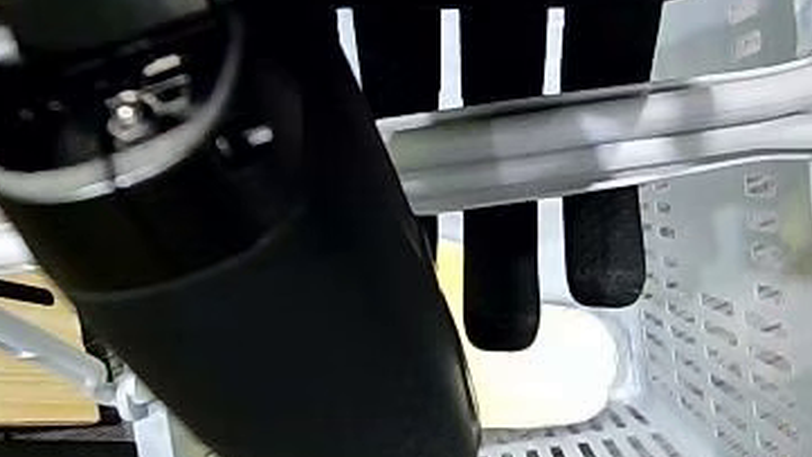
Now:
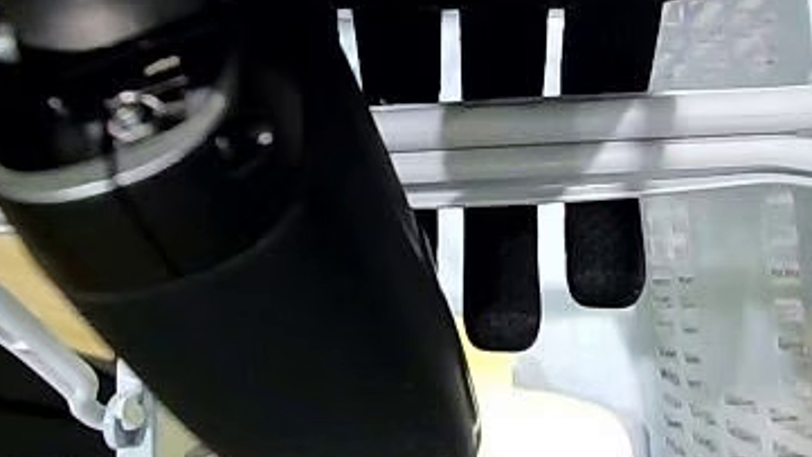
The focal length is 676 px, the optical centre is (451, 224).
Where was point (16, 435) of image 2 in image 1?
out of view
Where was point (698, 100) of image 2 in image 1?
moved
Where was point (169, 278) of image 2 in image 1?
on the gripper
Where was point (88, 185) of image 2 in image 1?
on the gripper
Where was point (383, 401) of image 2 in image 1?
on the gripper
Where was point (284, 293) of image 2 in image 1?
on the gripper
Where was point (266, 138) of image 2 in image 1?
on the gripper
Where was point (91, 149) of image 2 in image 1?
on the gripper
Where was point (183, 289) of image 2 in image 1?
on the gripper
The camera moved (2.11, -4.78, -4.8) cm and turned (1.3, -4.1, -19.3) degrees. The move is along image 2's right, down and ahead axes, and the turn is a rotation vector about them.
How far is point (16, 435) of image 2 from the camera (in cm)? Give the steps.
In image 1: out of view, so can't triangulate
Depth by eye ≈ 54.4 cm
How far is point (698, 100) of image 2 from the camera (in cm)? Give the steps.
In image 1: it moved, so can't triangulate
Depth by eye ≈ 10.0 cm
